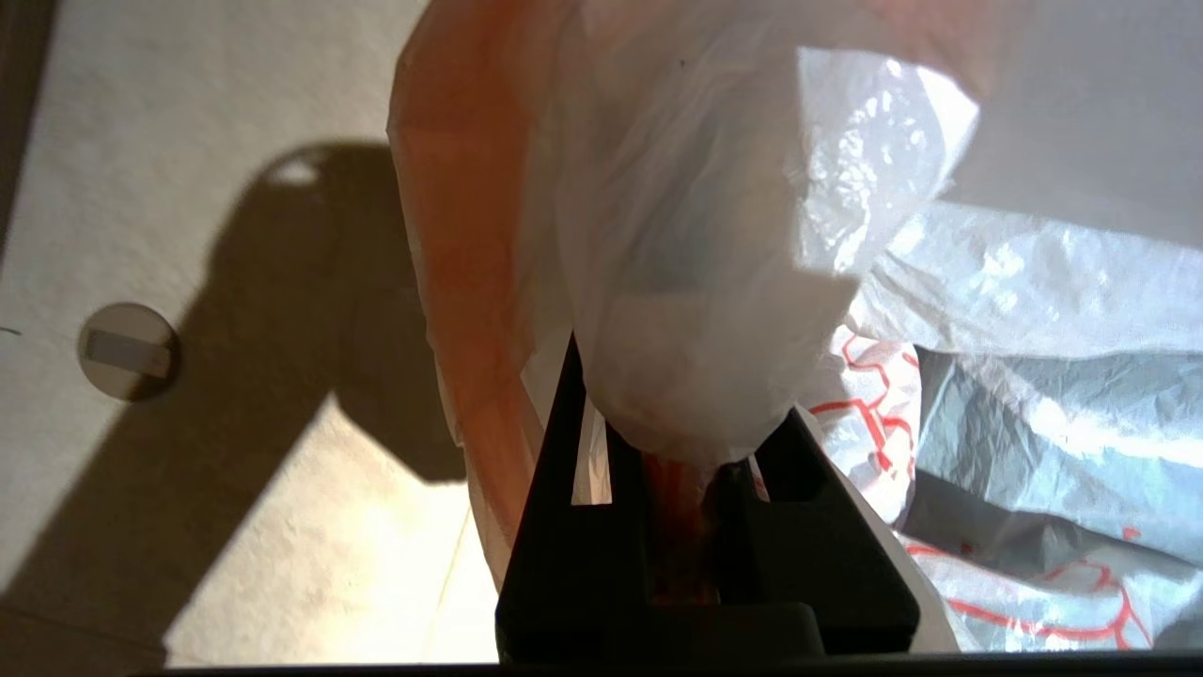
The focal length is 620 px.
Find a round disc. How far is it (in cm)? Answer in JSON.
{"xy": [127, 351], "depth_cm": 37.5}
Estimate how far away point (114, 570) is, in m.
0.39
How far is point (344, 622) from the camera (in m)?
0.40
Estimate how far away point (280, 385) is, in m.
0.38
